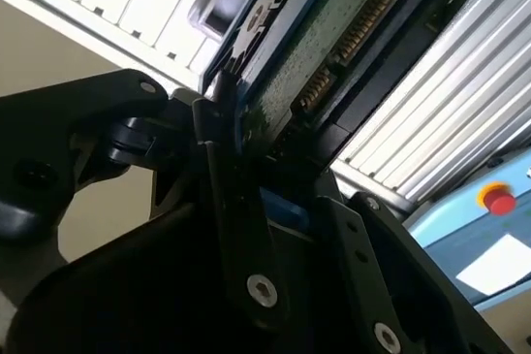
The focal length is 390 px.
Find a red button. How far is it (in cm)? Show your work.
Location: (500, 202)
Endpoints: (490, 191), (510, 212)
Size in pixels = sqrt((510 - 490)^2 + (212 - 191)^2) = 29 px
True size: about 3.1 cm
Depth = focal length * true size / size in pixels = 390 * 3.1 / 29 = 41.7 cm
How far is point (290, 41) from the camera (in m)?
0.125
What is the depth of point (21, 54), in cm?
39.4
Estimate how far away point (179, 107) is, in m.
0.122
